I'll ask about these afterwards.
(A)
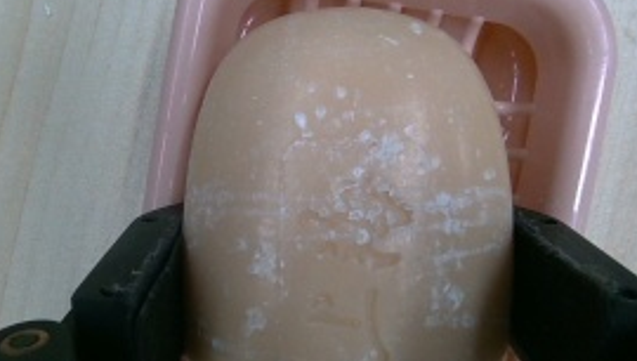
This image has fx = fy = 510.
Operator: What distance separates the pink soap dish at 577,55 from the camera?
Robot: 98 mm
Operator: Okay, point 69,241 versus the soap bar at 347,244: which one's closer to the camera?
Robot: The soap bar at 347,244
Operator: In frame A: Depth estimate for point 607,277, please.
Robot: 71 mm
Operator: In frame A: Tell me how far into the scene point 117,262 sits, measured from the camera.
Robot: 73 mm
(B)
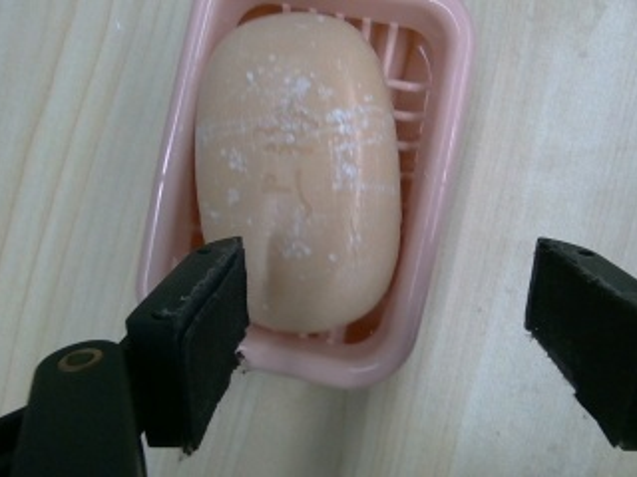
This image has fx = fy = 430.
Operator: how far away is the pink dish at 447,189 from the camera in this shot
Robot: 122 mm
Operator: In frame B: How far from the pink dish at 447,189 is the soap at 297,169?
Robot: 43 mm
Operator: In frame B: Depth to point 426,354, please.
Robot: 153 mm
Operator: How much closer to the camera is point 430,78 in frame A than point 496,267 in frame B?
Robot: 72 mm
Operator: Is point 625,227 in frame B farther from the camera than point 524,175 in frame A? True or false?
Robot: True
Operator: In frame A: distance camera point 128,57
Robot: 131 mm
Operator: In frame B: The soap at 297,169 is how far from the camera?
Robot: 112 mm
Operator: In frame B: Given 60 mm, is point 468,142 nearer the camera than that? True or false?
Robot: False
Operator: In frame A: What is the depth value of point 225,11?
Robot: 104 mm
